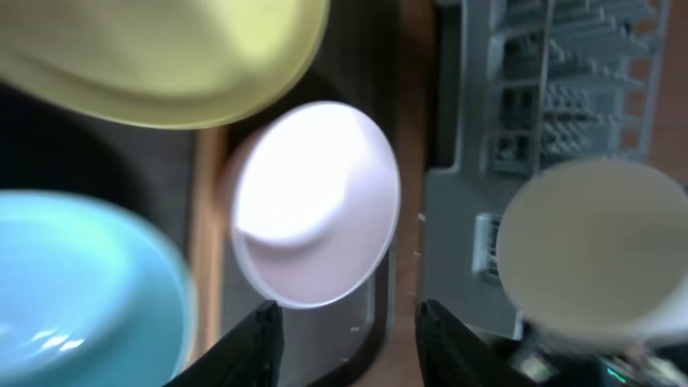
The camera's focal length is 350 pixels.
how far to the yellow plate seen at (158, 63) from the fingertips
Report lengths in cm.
15.3 centimetres.

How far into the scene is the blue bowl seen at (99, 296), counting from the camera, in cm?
17.1 centimetres.

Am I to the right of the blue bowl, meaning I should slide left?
Yes.

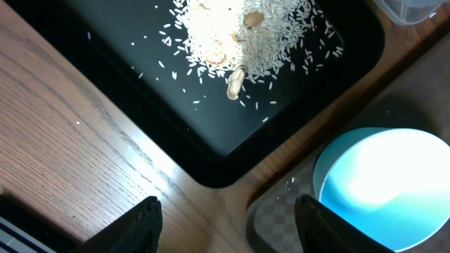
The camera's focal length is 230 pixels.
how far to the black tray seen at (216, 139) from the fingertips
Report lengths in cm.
13.2 centimetres.

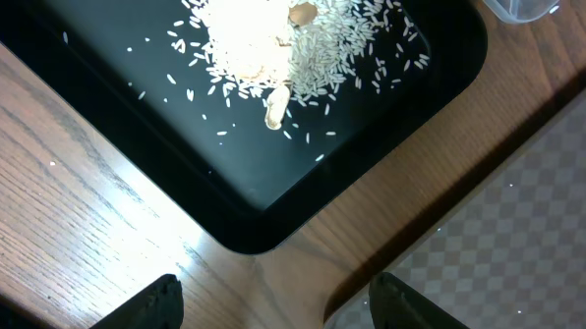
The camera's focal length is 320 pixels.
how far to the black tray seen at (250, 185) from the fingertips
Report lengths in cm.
13.1 centimetres.

